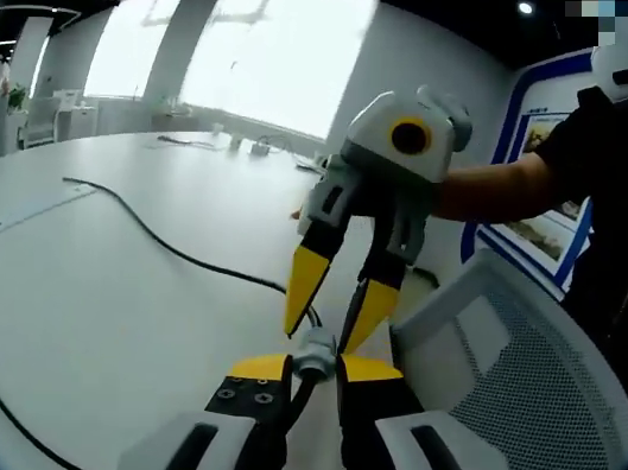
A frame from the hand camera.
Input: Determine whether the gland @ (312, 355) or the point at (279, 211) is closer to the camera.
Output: the gland @ (312, 355)
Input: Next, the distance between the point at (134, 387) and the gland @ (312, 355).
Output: 149mm
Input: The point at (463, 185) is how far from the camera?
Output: 286mm
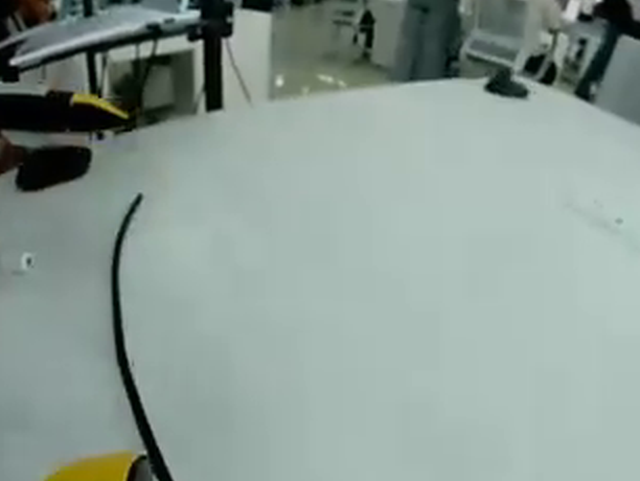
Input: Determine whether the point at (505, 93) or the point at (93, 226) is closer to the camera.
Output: the point at (93, 226)
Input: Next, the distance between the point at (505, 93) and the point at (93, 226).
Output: 821mm
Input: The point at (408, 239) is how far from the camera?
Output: 370mm
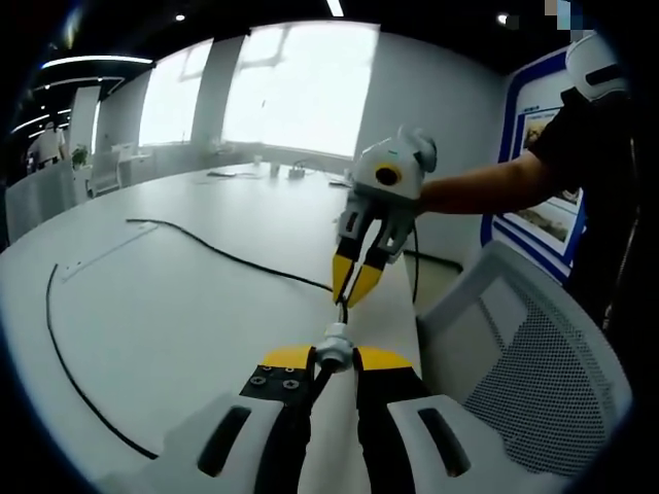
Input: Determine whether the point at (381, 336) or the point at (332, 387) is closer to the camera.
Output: the point at (332, 387)
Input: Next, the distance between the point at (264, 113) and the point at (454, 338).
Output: 2847mm
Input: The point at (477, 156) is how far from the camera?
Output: 1874mm
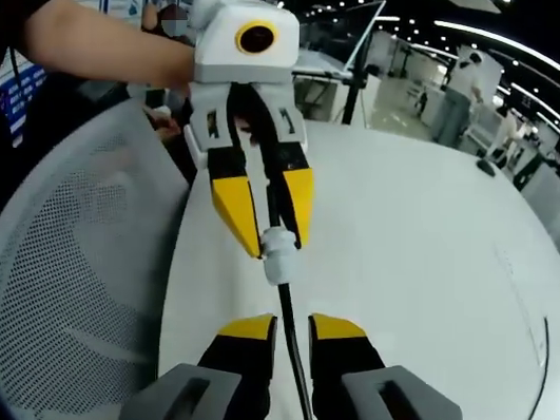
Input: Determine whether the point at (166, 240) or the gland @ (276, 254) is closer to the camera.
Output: the gland @ (276, 254)
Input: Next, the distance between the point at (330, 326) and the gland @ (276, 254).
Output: 49mm
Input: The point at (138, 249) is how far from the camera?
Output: 219mm
